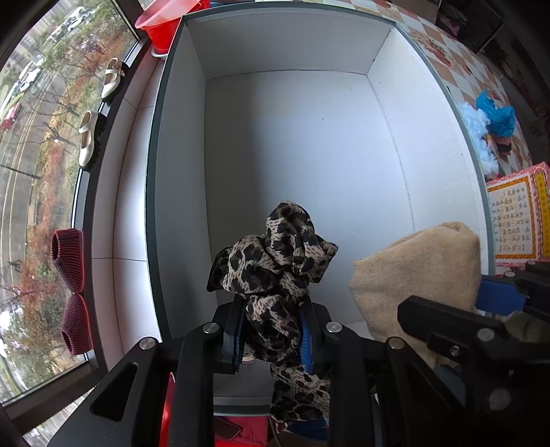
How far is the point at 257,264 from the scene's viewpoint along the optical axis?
0.086 metres

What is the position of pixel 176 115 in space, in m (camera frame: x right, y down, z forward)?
(-0.059, -0.076, 0.110)

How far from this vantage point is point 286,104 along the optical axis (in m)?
0.182

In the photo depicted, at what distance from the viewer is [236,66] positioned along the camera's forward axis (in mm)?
173

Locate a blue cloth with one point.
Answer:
(498,116)

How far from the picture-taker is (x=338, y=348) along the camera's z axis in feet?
0.213

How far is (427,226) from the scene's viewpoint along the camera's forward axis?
5.99 inches

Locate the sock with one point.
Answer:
(412, 275)

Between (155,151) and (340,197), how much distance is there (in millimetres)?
149

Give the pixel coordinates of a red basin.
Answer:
(165, 20)

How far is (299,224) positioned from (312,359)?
5.5 centimetres

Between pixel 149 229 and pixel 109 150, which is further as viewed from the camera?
pixel 109 150

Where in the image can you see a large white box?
[179,171]

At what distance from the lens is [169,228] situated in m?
0.099

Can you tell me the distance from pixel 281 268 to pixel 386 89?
221 millimetres

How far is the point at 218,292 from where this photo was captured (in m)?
0.168

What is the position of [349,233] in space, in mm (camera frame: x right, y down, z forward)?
(70, -1, 176)

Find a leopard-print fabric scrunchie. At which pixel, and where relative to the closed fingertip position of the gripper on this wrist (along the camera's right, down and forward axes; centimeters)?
[275, 264], offset (0.2, -2.2, -4.3)

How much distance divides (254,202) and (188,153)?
0.223ft

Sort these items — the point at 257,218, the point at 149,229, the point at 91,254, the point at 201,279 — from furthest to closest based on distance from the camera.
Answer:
the point at 91,254, the point at 257,218, the point at 201,279, the point at 149,229

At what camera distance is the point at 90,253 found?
57.8cm

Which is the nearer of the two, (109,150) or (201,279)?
(201,279)
